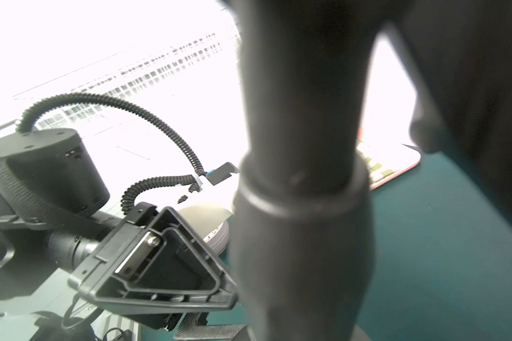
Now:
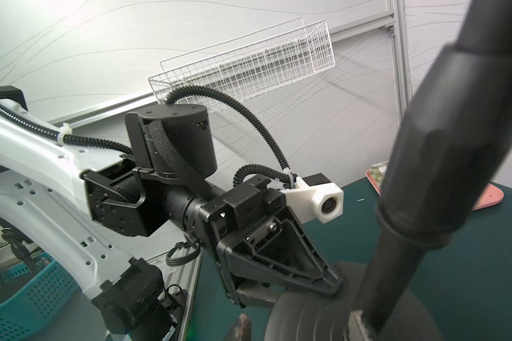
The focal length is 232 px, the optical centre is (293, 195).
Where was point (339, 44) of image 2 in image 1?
hidden
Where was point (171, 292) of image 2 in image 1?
[110, 339]
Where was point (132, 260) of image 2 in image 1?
[39, 321]
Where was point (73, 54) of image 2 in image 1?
out of view
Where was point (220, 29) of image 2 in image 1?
[107, 27]
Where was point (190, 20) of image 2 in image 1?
[63, 19]
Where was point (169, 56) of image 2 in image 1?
[45, 65]
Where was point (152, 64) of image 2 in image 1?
[22, 77]
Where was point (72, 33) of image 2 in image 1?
out of view
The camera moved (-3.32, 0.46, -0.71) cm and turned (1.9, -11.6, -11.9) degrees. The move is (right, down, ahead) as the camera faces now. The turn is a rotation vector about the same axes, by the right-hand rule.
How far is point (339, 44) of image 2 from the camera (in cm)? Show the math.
In image 1: hidden, so can't triangulate
Depth ≈ 64.0 cm
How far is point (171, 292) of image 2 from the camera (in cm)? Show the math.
In image 1: (110, 339)
Lens distortion: small, but non-square pixels can throw off triangulation
Depth ≈ 53.9 cm
